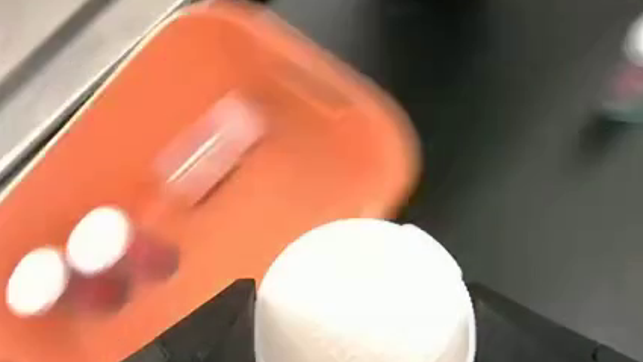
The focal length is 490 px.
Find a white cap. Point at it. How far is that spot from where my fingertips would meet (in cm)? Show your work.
Where the fingertips would meet: at (361, 302), depth ~ 11.0 cm
White cap: at (41, 274), depth ~ 23.0 cm
Ahead = object depth - fingertip depth = 23.0 - 11.0 = 12.0 cm
Right of the fingertips ~ -14.0 cm
Down from the fingertips ~ 0.8 cm
Straight-line distance = sqrt(ahead**2 + right**2 + down**2) = sqrt(12.0**2 + (-14.0)**2 + 0.8**2) = 18.5 cm
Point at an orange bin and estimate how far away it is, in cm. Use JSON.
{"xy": [330, 167], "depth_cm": 27.7}
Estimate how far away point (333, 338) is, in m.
0.102
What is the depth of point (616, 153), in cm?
25.1
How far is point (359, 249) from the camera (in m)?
0.105
